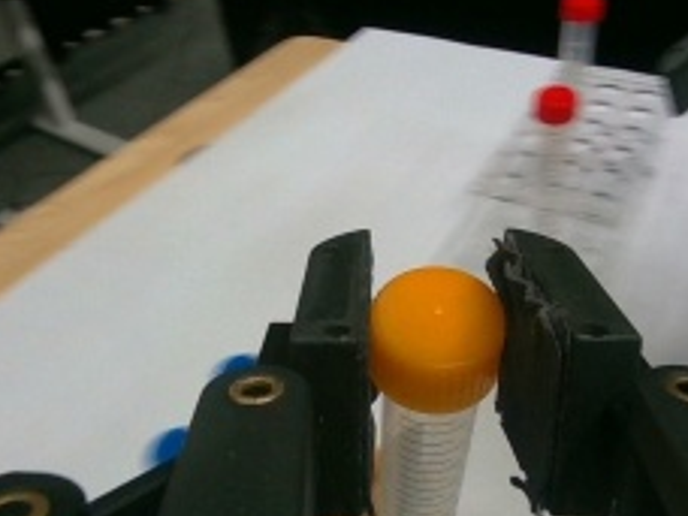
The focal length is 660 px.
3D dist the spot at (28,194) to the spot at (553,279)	70 inches
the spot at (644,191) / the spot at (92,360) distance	15 inches
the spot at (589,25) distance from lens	15 inches
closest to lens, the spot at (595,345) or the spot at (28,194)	The spot at (595,345)
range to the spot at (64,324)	16 inches
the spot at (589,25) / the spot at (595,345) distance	15 inches
